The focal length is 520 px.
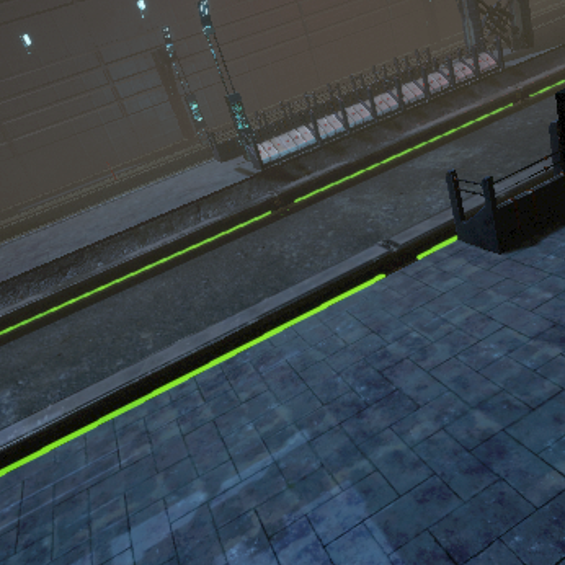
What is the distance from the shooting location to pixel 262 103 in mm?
31805

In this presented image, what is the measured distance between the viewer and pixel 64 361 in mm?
12389

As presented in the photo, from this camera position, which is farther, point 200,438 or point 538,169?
point 538,169

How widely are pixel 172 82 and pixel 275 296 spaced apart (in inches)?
866

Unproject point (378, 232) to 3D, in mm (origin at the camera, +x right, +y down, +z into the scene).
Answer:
(2434, -1286, 13044)

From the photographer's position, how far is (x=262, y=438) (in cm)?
631

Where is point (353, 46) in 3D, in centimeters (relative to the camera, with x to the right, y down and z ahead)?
(462, -1524, 3273)

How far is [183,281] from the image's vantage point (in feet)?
47.0

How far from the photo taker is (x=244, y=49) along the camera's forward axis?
3021 centimetres

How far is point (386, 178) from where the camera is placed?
16.4m

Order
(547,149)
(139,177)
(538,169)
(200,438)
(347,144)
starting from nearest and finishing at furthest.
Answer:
(200,438) < (538,169) < (547,149) < (347,144) < (139,177)

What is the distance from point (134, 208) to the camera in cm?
1895

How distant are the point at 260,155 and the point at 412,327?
1174 centimetres

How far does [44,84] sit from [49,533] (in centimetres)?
2676

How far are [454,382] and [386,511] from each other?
1.81 meters

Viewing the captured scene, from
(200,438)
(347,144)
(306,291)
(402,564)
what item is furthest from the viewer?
(347,144)

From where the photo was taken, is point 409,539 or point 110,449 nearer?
point 409,539

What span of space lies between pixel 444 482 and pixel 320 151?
585 inches

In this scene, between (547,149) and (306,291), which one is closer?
(306,291)

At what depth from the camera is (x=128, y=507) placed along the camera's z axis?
6.07m

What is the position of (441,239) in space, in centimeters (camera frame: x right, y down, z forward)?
(339, -94, 1090)

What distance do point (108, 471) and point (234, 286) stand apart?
6.74m

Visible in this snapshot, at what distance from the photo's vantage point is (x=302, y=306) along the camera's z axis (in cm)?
1016
